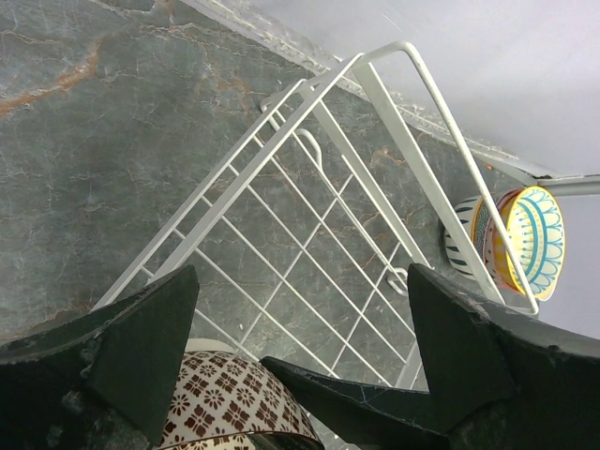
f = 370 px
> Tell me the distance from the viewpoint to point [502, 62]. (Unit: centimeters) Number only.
29.2
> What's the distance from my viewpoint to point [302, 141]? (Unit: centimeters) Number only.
32.1
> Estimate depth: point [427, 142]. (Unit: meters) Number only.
0.444
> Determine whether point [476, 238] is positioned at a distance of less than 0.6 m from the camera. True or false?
True.
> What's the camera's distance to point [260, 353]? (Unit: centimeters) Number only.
29.3
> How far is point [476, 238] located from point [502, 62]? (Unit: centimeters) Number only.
18.9
